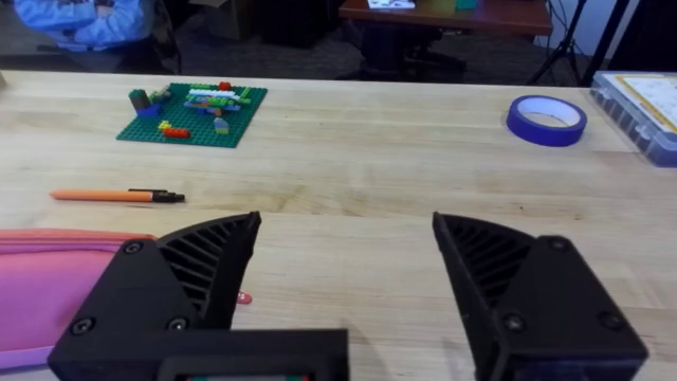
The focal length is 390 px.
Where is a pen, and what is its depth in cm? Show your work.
Position in the image: (116, 195)
Edge pixels: (51, 195), (184, 195)
Span in the image = 184 - 51 = 133 px
True span ≈ 14.4 cm
Depth = focal length · true span / span in the image = 390 · 14.4 / 133 = 42.2 cm
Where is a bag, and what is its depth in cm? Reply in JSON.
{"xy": [53, 280], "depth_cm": 24.3}
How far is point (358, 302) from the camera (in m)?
0.33
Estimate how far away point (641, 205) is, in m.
0.41
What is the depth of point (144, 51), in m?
1.54
